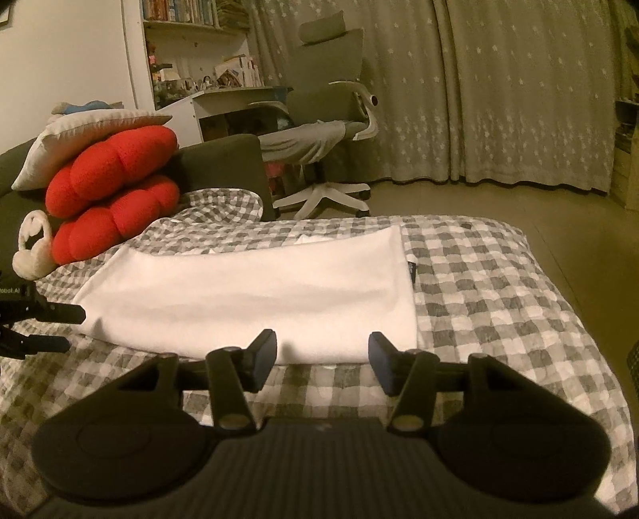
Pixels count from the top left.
1. Which one is more distant from the lens: the office chair @ (323, 132) or the white garment @ (255, 295)?
office chair
2. does the grey pillow @ (88, 135) sit further than 900 mm away from the lens
nope
3. Order the spot at pixel (383, 144) and the grey checked bed cover @ (491, 288) by distance to the camera: which is closest?
grey checked bed cover @ (491, 288)
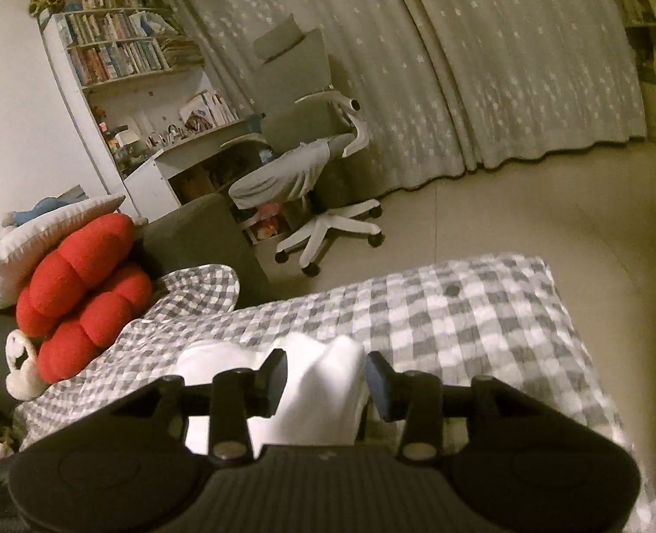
4. Which one is more distant from the lens: the checked cover @ (475, 321) or the spot at pixel (322, 55)?
spot at pixel (322, 55)
5. does the spot at pixel (492, 290) sit further than 180 mm away from the lens
yep
6. Order the spot at pixel (319, 295) and the spot at pixel (227, 39) by distance to the camera: which is closest?
spot at pixel (319, 295)
